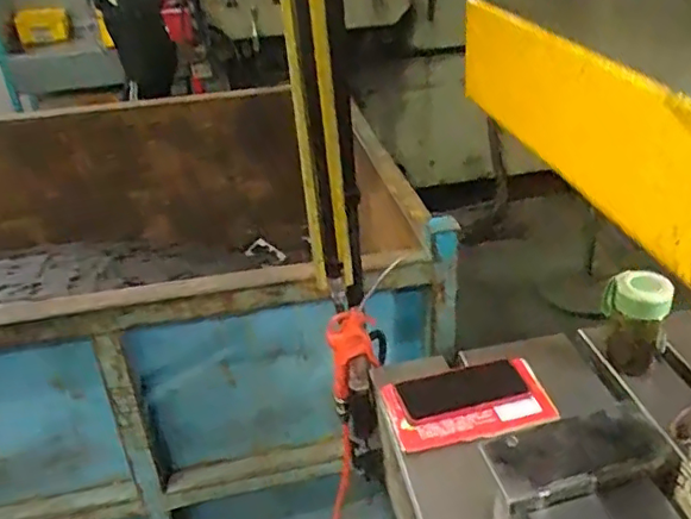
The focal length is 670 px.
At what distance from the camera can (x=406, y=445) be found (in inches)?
31.73

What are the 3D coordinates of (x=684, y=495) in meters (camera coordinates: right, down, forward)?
(0.299, 0.208, 0.582)

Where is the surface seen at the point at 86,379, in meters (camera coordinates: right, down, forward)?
(-0.439, 0.203, 1.166)

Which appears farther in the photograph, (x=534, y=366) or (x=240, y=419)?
(x=240, y=419)

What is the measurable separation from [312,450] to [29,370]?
545 millimetres

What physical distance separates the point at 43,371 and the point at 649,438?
0.949 metres

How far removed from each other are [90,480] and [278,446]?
0.353 m

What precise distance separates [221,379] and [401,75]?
198.6 cm

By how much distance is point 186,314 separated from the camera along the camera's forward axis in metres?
1.113

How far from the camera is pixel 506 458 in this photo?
1.958 feet

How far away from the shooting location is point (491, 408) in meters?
0.832

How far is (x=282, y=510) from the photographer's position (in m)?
1.440

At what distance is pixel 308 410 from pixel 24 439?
1.674ft

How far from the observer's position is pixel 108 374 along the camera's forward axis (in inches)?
45.75

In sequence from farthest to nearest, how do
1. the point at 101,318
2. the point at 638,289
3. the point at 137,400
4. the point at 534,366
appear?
1. the point at 137,400
2. the point at 101,318
3. the point at 534,366
4. the point at 638,289

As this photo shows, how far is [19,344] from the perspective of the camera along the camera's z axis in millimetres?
1100

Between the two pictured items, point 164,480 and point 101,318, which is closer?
point 101,318

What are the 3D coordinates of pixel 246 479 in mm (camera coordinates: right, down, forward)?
(-193, 431, 1335)

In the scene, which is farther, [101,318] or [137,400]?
[137,400]

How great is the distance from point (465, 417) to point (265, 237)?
1502mm

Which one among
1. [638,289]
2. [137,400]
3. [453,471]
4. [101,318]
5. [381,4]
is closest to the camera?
[453,471]

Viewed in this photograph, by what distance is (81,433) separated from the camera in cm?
124.2

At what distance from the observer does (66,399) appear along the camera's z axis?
119.0 cm
